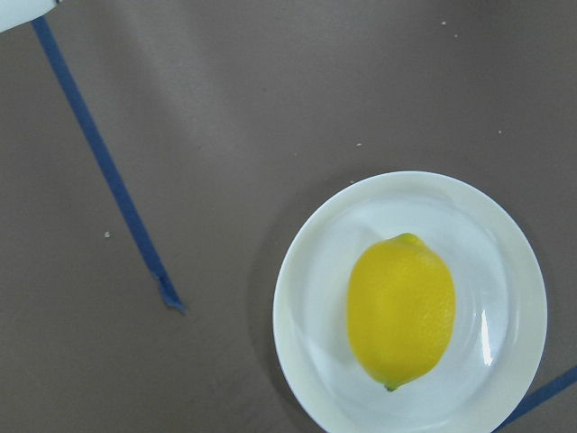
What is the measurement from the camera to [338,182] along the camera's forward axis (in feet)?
0.974

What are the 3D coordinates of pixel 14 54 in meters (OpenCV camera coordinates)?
(-0.188, -0.113, 0.285)

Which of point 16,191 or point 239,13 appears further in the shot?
point 239,13

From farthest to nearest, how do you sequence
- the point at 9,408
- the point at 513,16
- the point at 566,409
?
1. the point at 513,16
2. the point at 566,409
3. the point at 9,408

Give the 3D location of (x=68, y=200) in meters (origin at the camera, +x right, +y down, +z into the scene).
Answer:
(-0.147, -0.012, 0.280)

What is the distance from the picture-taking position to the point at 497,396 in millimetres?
282

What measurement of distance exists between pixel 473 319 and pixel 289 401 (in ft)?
0.454

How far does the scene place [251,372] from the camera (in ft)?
0.923

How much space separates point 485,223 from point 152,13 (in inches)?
10.84

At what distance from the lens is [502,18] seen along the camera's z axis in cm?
32.1

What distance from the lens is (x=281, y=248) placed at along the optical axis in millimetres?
290

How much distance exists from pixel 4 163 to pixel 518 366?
371 mm

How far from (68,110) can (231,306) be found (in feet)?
0.569

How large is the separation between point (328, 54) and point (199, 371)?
0.783ft

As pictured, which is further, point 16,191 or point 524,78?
point 524,78

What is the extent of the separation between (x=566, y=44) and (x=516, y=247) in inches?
6.70

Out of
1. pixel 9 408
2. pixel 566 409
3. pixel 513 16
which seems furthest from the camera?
pixel 513 16

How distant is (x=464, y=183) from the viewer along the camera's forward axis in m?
0.286

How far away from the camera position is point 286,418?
0.925ft

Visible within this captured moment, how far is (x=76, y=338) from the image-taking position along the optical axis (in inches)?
10.76

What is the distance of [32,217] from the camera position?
0.911ft

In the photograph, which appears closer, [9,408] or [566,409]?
[9,408]

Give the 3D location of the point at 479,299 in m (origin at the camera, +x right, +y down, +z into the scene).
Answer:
(0.132, 0.056, 0.291)
